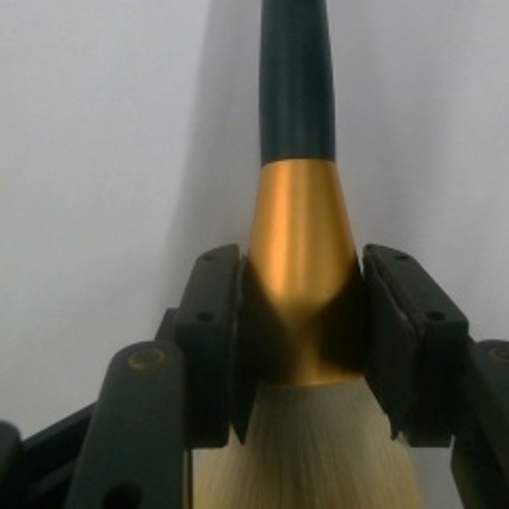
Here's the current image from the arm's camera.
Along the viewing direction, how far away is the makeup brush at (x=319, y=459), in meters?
0.08 meters

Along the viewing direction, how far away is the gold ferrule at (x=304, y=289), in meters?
0.08 meters

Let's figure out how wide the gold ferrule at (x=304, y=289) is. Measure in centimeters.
2 centimeters

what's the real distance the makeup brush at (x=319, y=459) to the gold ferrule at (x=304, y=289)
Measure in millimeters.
29 millimeters

